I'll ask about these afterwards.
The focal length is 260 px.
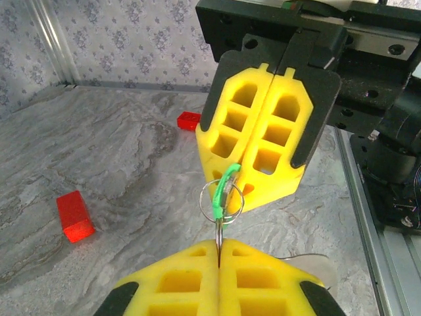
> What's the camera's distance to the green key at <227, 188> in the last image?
4.3 inches
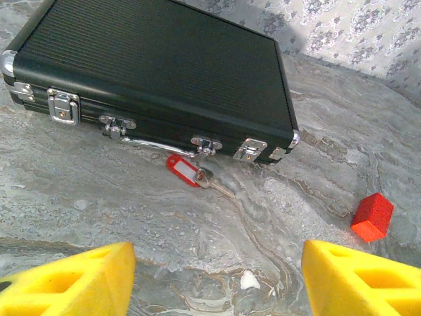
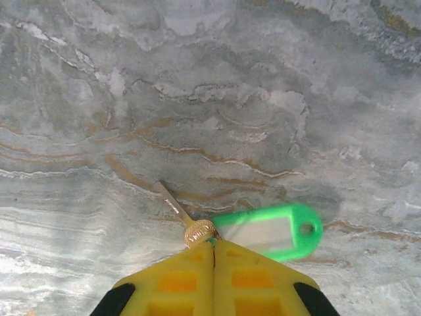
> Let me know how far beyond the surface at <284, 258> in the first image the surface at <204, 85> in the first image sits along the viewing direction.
16.2 inches
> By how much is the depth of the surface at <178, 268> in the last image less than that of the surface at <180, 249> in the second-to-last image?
7.0 inches
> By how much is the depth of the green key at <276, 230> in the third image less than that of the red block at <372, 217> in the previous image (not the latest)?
8.9 inches
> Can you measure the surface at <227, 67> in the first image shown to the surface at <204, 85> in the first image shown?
24.2 inches
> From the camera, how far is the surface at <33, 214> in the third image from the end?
14.1 inches
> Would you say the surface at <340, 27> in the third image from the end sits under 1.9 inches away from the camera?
no
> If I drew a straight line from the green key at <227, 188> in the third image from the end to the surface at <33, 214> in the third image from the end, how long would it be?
14.4 inches
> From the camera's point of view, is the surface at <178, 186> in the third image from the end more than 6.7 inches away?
yes
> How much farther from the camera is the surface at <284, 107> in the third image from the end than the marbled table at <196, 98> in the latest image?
0.8 inches
